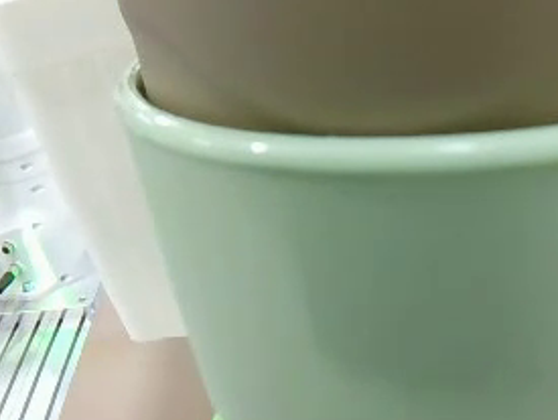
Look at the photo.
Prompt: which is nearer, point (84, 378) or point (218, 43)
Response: point (218, 43)

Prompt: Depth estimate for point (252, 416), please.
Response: 8.2 centimeters

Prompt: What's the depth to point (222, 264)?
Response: 7.1 centimeters

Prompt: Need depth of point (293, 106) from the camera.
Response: 6.1 centimeters

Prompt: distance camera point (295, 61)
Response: 5.8 centimeters

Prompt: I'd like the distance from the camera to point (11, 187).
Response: 89.5 centimeters

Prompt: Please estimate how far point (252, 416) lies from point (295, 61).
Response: 4.3 centimeters

